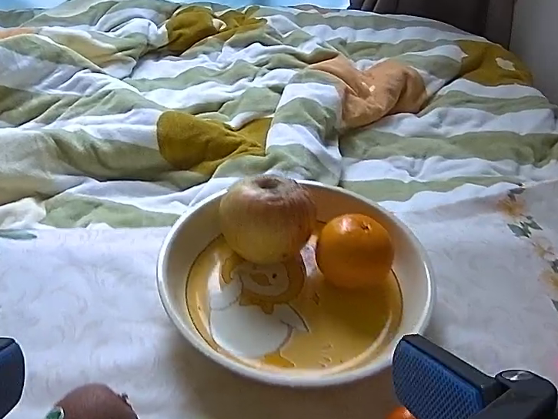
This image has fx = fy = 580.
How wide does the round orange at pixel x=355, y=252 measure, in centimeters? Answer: 5.7 cm
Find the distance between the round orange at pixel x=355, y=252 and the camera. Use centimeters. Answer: 38.9 cm
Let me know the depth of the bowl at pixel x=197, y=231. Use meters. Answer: 0.439 m
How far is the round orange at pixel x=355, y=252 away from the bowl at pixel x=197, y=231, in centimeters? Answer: 12.2 cm
